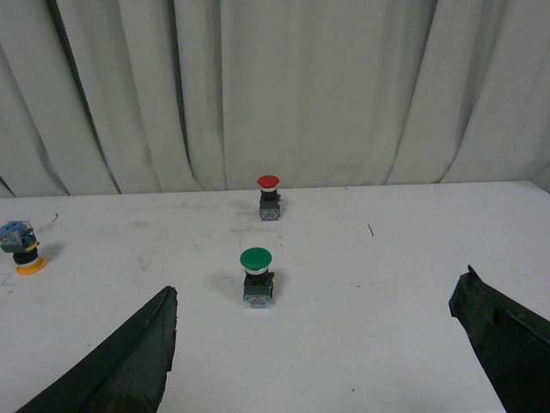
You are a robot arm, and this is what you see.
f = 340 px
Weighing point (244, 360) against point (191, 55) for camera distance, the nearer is point (244, 360).
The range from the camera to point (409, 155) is 26 inches.
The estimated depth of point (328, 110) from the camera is 24 inches.
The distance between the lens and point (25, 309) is 17 inches.
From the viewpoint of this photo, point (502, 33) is 21 inches away.
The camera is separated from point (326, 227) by 23 inches.
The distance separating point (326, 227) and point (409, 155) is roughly 9 inches.
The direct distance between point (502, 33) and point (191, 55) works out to 19 inches.
